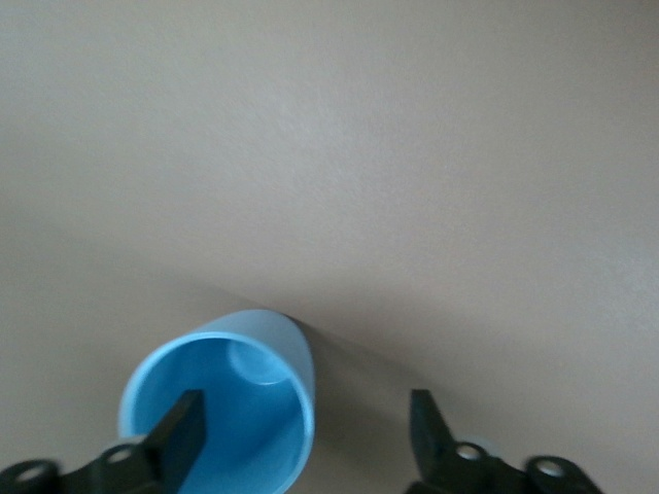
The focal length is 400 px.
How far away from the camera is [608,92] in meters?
0.243

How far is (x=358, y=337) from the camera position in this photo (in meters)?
0.261

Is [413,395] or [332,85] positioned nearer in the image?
[413,395]

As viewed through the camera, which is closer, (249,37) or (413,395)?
(413,395)

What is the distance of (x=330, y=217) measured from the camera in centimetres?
25.3

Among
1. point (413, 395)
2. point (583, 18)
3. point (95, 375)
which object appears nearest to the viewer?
point (413, 395)

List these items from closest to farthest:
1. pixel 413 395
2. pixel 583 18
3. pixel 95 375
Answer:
pixel 413 395 < pixel 583 18 < pixel 95 375

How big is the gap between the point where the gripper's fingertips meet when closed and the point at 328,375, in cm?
10.2

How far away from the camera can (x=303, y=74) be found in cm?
24.5

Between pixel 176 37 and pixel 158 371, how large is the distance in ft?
0.648

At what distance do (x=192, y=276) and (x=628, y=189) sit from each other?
283 millimetres

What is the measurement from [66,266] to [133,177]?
74 millimetres

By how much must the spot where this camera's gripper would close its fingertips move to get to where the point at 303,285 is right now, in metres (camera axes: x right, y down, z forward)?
(-0.009, -0.040, 0.094)

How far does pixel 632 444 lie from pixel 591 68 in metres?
0.246

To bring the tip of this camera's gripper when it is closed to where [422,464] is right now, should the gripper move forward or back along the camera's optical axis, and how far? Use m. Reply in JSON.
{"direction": "back", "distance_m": 0.037}

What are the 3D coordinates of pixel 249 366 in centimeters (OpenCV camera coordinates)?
(-5.3, 7.3, 25.3)

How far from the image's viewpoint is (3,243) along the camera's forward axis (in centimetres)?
25.9

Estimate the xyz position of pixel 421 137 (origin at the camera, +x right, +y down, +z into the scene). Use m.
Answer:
(0.055, -0.071, 0.247)

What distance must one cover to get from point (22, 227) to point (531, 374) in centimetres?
34.8

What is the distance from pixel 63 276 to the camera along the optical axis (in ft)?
0.854

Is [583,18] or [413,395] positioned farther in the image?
[583,18]

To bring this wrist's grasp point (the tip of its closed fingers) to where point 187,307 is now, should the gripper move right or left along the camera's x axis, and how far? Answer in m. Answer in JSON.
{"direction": "left", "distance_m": 0.085}

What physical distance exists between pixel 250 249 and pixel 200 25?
0.141 metres

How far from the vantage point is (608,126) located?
0.245 m

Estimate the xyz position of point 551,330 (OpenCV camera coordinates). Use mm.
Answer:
(143, 52, 258)

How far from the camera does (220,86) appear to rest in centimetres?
24.6

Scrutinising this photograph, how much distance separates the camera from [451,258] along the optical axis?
0.255 m
